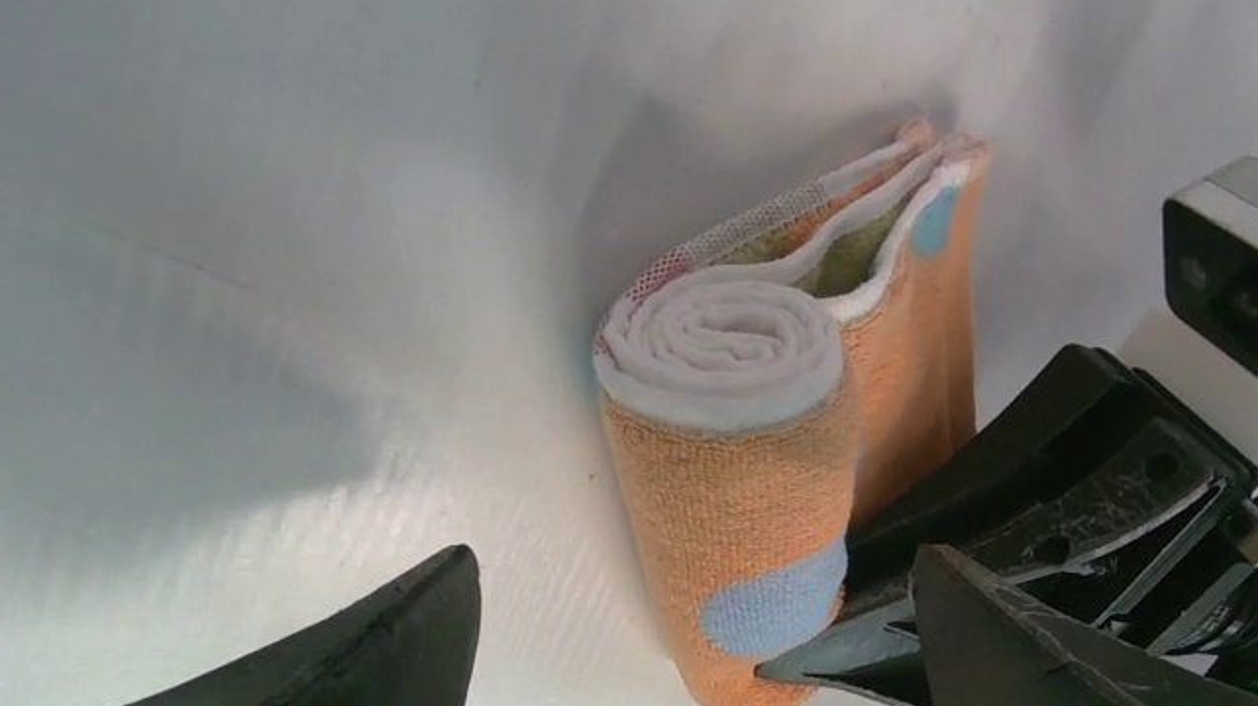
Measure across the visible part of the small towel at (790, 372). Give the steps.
True span ~ 13.1 cm
Endpoints: (652, 593), (938, 138)
Span in pixels = sqrt((938 - 652)**2 + (593 - 138)**2) = 537 px
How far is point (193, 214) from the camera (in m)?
0.12
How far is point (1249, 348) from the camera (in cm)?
21.7
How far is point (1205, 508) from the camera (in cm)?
20.9
